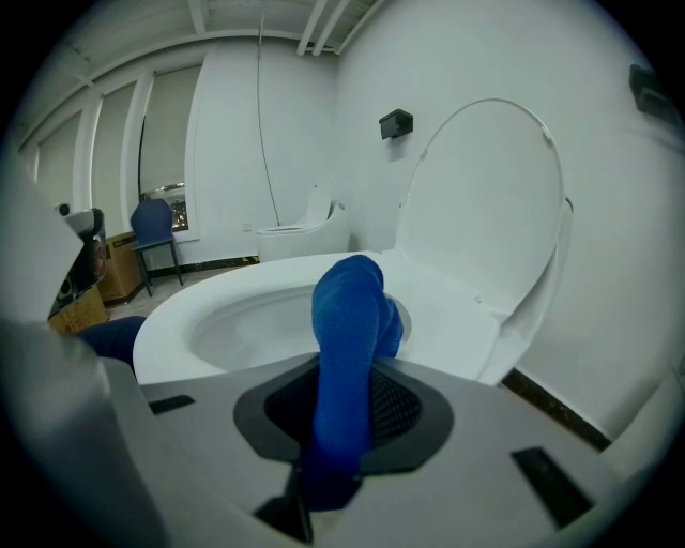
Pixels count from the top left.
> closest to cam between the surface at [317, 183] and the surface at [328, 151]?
surface at [317, 183]
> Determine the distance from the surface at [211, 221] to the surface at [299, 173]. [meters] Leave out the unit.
1.03
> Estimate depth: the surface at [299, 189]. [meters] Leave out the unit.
1.55
